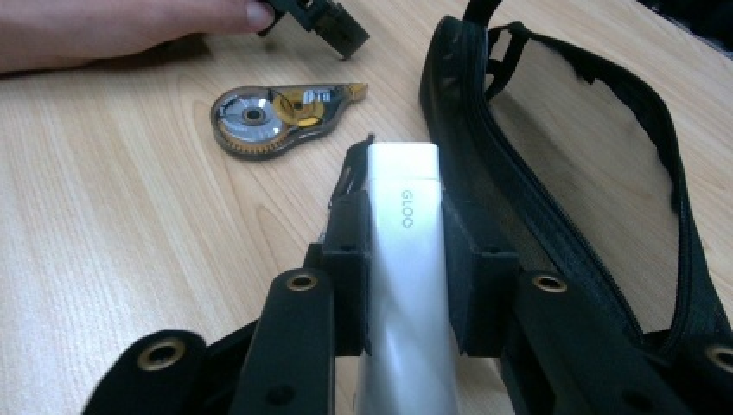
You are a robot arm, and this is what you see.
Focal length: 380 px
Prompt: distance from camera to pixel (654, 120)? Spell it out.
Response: seventeen centimetres

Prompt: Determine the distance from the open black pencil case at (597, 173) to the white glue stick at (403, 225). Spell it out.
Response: twenty-two centimetres

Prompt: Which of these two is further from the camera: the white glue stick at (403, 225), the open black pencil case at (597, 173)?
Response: the open black pencil case

